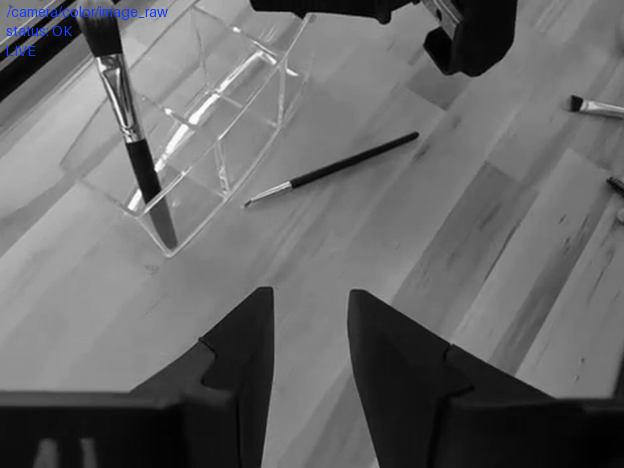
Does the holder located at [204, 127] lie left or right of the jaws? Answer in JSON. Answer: {"value": "left"}
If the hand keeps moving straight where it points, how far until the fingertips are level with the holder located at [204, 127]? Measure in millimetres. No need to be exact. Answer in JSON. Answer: {"value_mm": 226}
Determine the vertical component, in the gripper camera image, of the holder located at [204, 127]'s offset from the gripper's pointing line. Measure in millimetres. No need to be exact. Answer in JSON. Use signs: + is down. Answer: {"down_mm": -26}
